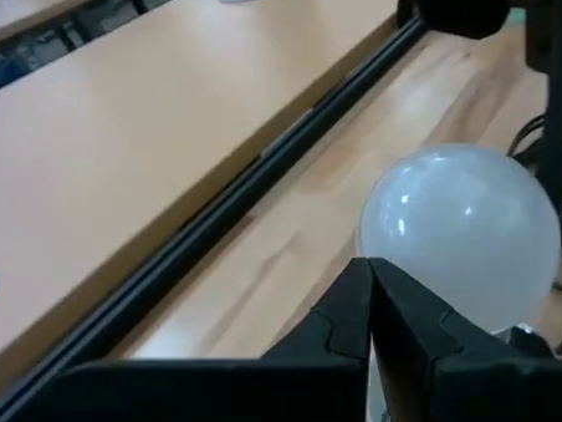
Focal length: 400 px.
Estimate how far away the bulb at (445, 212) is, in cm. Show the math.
Real span ≈ 5.7 cm
Opposite edges: (384, 174), (553, 279)
Span in pixels = √((553 - 384)² + (279 - 174)²) = 199 px
Distance = focal length · real span / span in pixels = 400 · 5.7 / 199 = 11.5 cm
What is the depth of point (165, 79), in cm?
63.1
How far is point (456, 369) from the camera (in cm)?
5.3
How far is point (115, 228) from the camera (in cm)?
37.4
